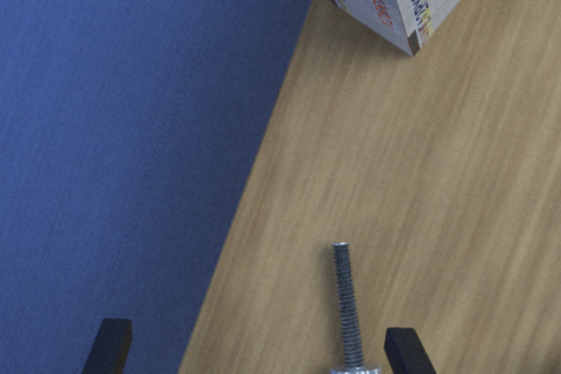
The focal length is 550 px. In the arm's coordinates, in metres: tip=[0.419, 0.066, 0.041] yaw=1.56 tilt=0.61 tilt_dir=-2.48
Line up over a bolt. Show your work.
Bolt: at (349, 317)
Spot straight below the gripper: (339, 303)
Gap right in the image ≈ 0.008 m
Gap up in the image ≈ -0.005 m
Image right, in the arm's axes = (cos(yaw), sin(yaw)) = (cos(1.56), sin(1.56)) = (0.011, 1.000)
Image up, in the arm's axes = (-sin(yaw), cos(yaw)) = (-1.000, 0.011)
Move = gap right × image right + gap up × image up = 0.008 × (0.011, 1.000) + (-0.005) × (-1.000, 0.011) = (0.005, 0.008) m
New position = tip + move = (0.419, 0.066) + (0.005, 0.008) = (0.424, 0.074) m
Length of the move = √(0.005² + 0.008²) = 0.009 m
Already lined up (within 0.02 m)? 0.009 < 0.02, so yes
